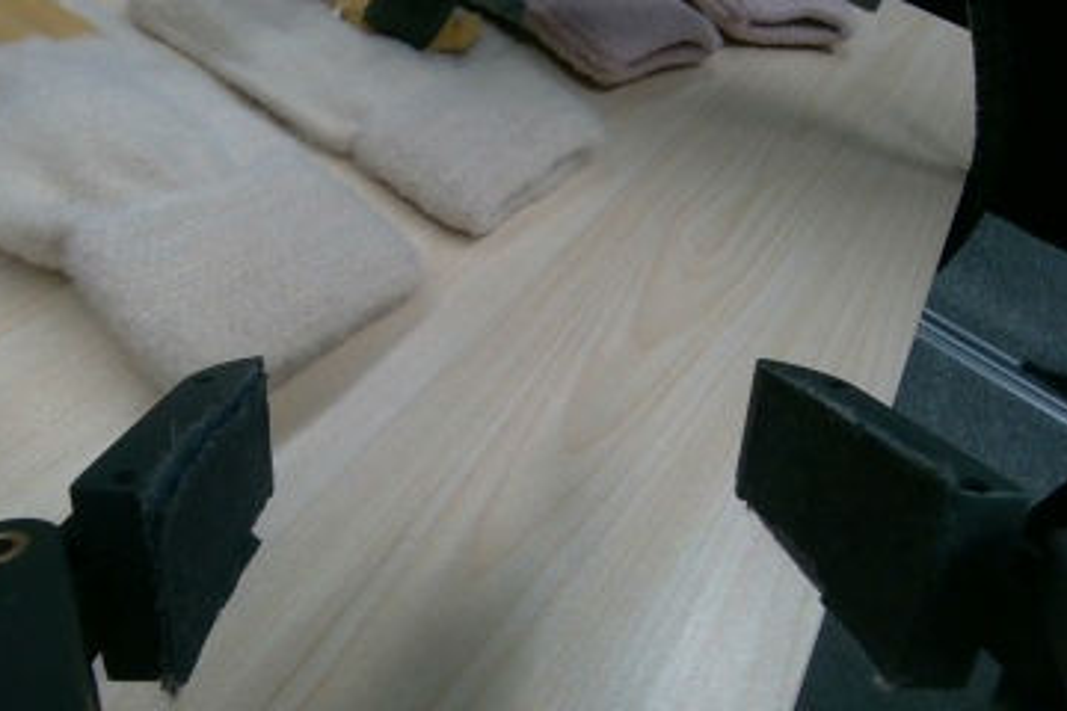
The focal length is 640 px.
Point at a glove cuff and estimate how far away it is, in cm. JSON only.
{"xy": [244, 274], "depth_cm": 16.0}
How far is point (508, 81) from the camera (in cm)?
24.7
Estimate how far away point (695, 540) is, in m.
0.149
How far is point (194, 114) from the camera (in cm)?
20.8
